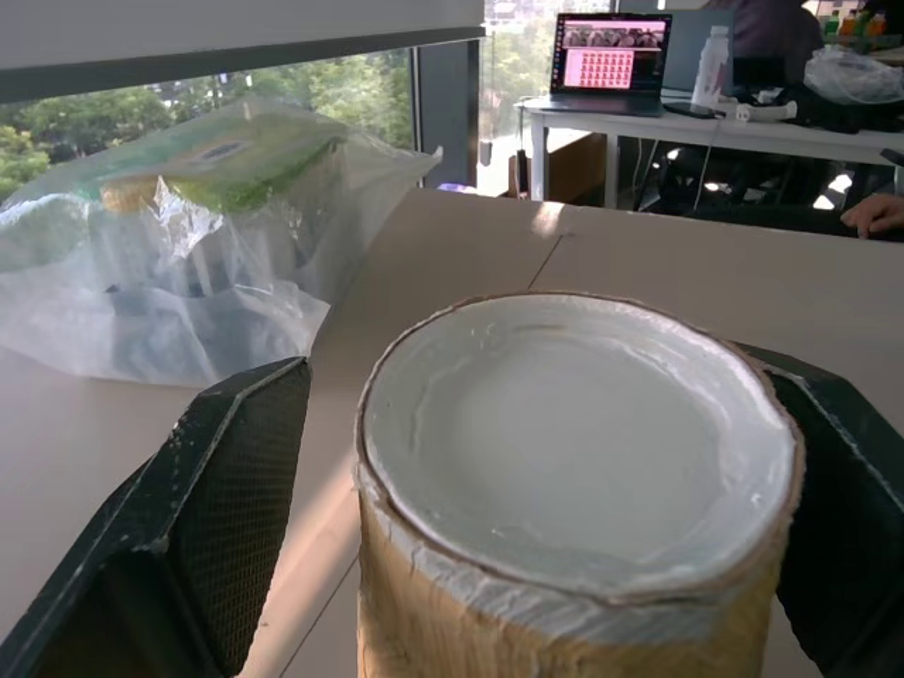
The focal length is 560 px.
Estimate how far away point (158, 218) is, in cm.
31.6
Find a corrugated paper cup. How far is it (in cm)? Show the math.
Position in the image: (582, 466)
Endpoints: (359, 485), (800, 485)
Size in pixels = 800 - 359 = 441 px
True size ≈ 4.9 cm
Depth = focal length · true size / size in pixels = 560 · 4.9 / 441 = 6.2 cm
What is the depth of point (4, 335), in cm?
37.0
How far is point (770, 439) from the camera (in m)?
0.064
